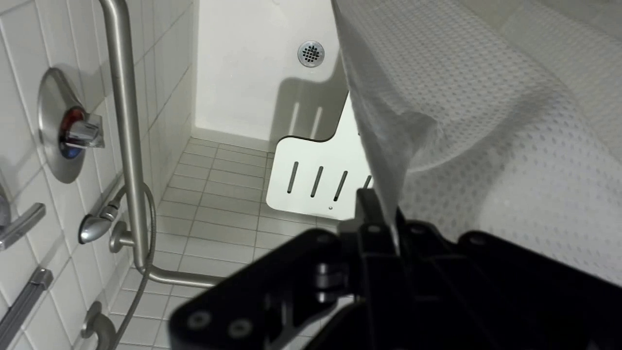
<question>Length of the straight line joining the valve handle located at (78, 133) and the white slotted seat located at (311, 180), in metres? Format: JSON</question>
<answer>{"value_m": 0.828}</answer>
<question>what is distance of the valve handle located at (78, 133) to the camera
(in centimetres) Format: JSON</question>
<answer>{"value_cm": 58.9}</answer>
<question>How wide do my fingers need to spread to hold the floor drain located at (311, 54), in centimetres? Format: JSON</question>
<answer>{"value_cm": 11.7}</answer>
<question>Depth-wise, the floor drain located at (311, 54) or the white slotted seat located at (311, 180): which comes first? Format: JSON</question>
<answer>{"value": "white slotted seat"}</answer>
